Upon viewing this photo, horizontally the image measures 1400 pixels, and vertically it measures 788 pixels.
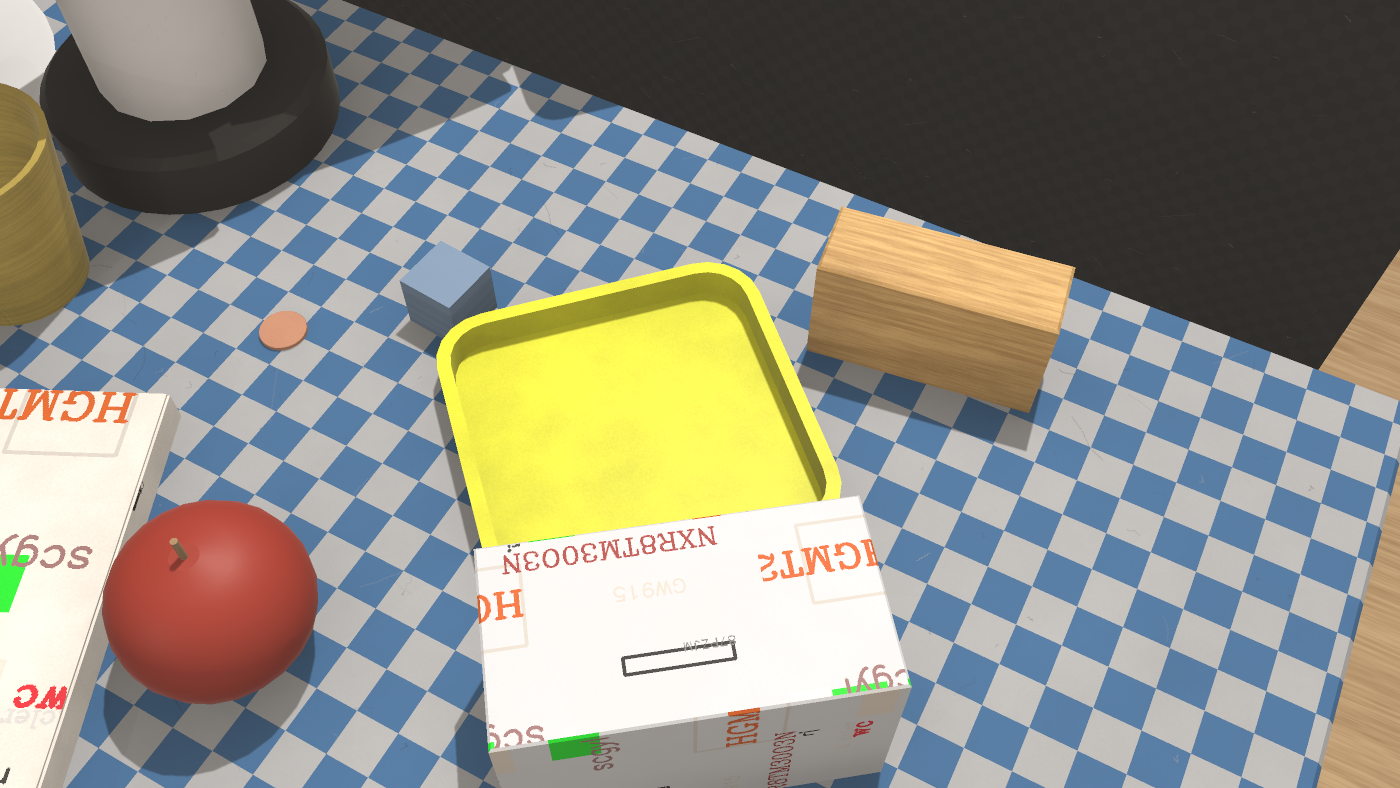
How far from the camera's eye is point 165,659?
1.351 ft

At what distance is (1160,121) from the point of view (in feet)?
2.573

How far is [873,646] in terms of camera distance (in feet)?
1.275

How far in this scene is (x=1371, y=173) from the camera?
74.2 cm

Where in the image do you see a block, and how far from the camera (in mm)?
(937, 308), 497 mm

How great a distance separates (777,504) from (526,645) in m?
0.143

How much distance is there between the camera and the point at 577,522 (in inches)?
19.47

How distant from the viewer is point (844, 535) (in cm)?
41.0

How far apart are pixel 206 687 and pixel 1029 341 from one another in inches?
12.45

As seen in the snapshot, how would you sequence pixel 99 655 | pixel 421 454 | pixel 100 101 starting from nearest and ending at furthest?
pixel 99 655 < pixel 421 454 < pixel 100 101

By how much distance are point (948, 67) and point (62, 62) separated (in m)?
0.513

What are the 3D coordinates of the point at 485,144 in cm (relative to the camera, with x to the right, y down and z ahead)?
(-10.2, -11.8, 61.6)

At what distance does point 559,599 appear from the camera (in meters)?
0.396

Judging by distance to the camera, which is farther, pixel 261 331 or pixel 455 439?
pixel 261 331

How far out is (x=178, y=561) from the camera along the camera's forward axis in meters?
0.416

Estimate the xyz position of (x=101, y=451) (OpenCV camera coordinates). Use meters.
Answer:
(-0.229, 0.022, 0.497)

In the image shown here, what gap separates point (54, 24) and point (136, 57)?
0.158 metres

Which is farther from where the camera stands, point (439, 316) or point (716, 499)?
point (439, 316)

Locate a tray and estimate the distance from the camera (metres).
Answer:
(630,408), 0.525 metres
